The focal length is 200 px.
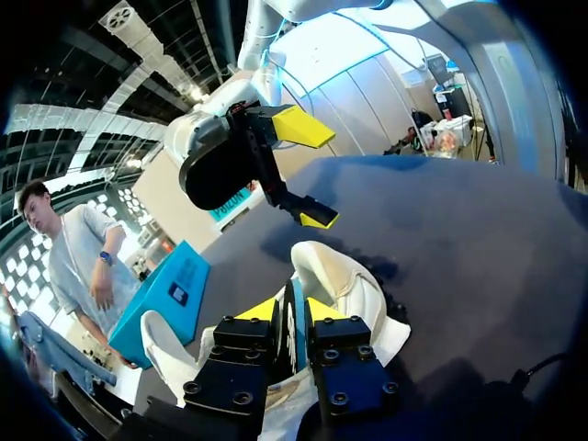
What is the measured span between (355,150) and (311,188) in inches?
70.95

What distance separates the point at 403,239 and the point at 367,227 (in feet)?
0.249

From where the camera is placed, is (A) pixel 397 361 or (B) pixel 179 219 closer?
(A) pixel 397 361

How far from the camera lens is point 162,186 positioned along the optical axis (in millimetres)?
2057

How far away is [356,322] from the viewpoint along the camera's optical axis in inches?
3.05

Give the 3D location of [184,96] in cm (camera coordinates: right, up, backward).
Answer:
(-339.2, 404.3, -438.4)

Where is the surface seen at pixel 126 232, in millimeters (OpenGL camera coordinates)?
(-4684, -220, -3989)

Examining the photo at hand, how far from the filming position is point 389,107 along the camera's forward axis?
1930mm

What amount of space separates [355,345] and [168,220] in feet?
9.016

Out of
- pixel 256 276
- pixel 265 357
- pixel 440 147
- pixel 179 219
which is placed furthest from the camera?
pixel 179 219

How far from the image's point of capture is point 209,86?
4560 mm

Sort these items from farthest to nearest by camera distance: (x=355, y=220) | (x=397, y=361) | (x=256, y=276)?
(x=256, y=276), (x=355, y=220), (x=397, y=361)

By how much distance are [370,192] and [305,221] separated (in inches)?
9.03

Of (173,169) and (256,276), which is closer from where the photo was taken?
(256,276)

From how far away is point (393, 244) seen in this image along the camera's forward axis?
23.0cm

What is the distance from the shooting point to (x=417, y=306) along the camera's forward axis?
0.147m

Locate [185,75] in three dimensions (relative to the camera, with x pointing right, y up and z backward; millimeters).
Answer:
(-3006, 4179, -3592)

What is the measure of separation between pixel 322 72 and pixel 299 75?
0.747ft

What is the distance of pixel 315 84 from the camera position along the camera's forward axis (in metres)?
1.430

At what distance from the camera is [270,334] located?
2.97 inches

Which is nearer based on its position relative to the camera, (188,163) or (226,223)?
(188,163)

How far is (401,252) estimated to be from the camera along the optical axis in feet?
0.694

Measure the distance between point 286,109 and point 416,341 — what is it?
0.219 metres
